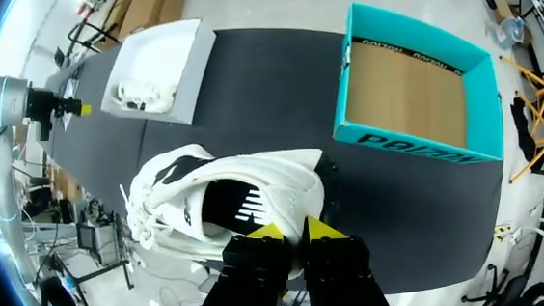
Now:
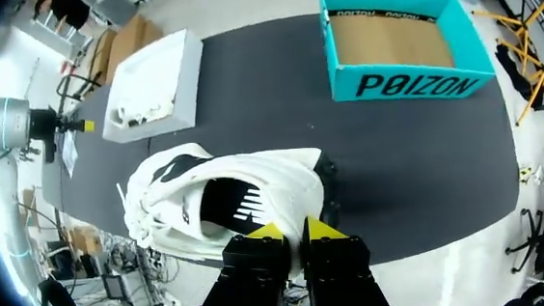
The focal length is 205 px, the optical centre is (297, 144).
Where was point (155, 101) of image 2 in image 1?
[156, 89]
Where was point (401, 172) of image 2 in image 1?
[377, 222]
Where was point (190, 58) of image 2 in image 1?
[199, 52]
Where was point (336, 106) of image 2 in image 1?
[333, 144]
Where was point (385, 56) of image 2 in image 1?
[397, 106]
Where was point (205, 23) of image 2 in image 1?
[229, 2]
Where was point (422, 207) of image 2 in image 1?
[387, 257]
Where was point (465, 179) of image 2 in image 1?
[436, 240]
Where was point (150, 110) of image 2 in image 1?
[150, 98]
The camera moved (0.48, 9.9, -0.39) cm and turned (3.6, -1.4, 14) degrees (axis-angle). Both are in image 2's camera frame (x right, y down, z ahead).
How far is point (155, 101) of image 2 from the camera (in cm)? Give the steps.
In image 1: (156, 89)
Lens distortion: too large to triangulate
Estimated depth ~ 44.0 cm
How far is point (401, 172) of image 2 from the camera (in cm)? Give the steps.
In image 1: (377, 222)
Lens distortion: too large to triangulate
Estimated depth ~ 43.5 cm
